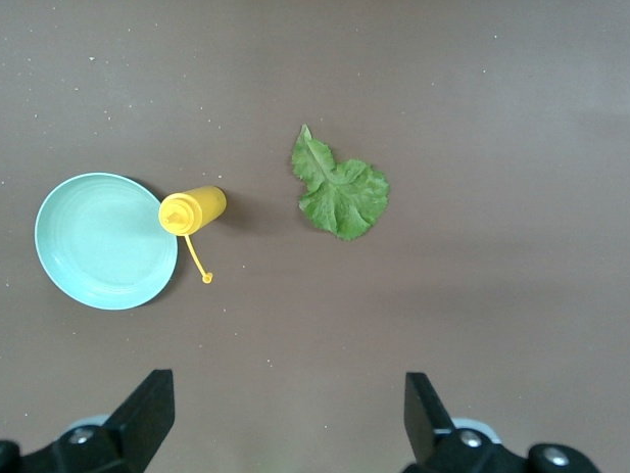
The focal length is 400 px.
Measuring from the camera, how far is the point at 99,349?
619mm

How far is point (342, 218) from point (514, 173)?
25.7cm

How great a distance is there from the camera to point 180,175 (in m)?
0.563

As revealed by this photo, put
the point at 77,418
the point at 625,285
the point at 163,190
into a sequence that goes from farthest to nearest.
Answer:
the point at 77,418 → the point at 625,285 → the point at 163,190

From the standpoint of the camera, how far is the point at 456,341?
62.0 centimetres

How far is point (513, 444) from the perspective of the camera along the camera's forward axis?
2.163ft

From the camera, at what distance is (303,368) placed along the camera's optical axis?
628 mm

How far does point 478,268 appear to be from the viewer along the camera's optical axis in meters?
0.596

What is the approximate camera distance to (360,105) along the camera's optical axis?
547 mm

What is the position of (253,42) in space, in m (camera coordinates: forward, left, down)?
(0.528, 0.082, -0.260)

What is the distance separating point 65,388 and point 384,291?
0.531m

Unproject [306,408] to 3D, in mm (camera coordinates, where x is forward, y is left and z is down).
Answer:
(643, 13, 280)

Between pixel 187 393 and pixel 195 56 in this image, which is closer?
pixel 195 56

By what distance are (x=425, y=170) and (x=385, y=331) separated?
25.3cm

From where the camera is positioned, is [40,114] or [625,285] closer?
[40,114]

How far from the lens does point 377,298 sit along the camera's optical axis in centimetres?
60.4

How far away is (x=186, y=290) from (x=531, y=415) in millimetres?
598

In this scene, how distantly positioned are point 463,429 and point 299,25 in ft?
1.765

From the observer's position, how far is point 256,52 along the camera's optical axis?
53.1 cm

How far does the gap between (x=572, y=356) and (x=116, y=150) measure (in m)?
0.764

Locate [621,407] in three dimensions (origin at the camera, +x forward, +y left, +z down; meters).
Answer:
(0.645, -0.509, 0.284)

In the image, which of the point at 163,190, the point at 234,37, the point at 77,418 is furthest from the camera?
the point at 77,418

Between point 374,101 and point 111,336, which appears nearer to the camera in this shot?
point 374,101
